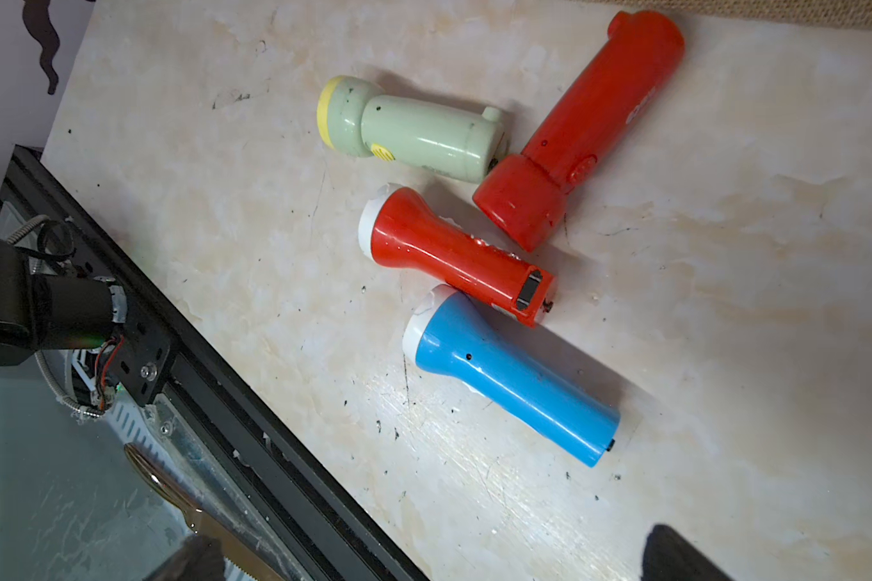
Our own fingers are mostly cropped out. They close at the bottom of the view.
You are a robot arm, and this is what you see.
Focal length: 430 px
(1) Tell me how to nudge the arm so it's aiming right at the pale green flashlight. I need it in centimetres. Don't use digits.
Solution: zero centimetres to the left / six centimetres up
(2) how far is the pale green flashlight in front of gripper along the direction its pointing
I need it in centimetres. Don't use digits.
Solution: twenty-one centimetres
